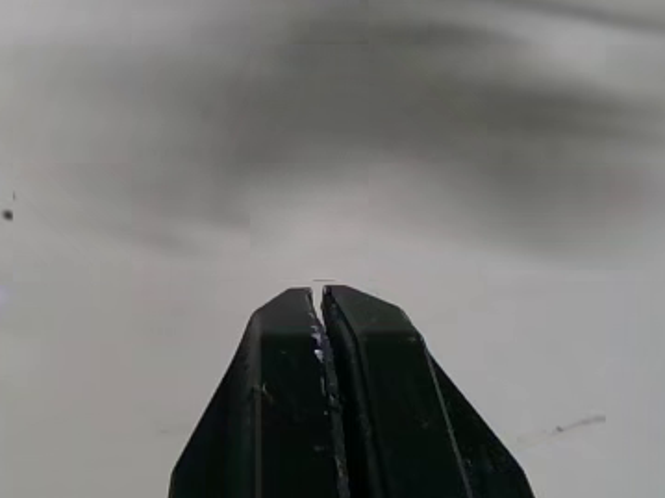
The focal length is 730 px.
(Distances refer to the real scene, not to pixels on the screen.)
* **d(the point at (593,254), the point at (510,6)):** 95 mm
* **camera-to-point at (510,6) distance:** 241 mm
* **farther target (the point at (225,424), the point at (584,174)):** the point at (584,174)
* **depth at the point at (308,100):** 209 mm
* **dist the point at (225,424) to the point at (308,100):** 151 mm
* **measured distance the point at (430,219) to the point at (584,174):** 46 mm
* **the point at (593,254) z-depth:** 188 mm
